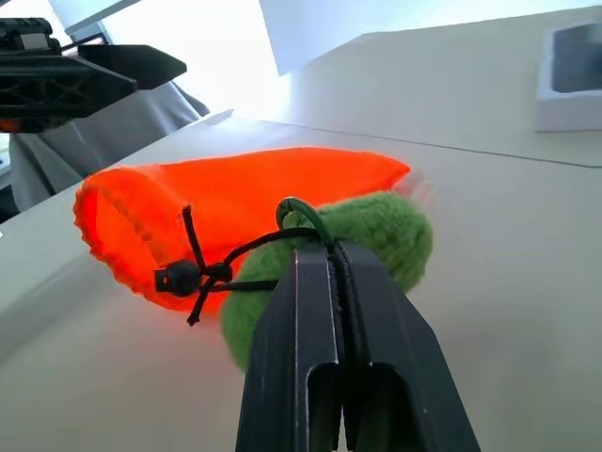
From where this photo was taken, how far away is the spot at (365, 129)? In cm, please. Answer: 38.1 centimeters
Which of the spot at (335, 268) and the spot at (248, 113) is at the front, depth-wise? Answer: The spot at (335, 268)
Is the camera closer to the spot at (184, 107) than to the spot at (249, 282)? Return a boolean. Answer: False
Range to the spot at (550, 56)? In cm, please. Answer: 31.3 centimeters
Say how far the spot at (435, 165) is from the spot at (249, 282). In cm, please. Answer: 21.5 centimeters
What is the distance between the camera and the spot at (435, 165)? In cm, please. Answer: 28.1 centimeters
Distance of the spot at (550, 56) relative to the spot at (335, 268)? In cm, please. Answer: 34.4 centimeters
